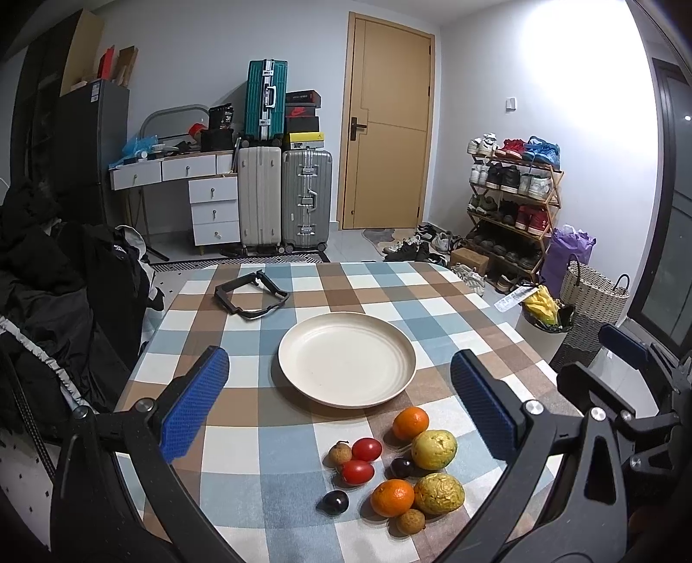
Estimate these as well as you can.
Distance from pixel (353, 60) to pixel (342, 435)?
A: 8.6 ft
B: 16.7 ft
A
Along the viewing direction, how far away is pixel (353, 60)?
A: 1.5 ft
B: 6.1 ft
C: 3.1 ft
B
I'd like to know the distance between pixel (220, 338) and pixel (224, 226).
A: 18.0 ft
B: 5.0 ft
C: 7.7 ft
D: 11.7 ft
B
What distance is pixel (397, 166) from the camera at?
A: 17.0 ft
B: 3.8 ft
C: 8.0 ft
C
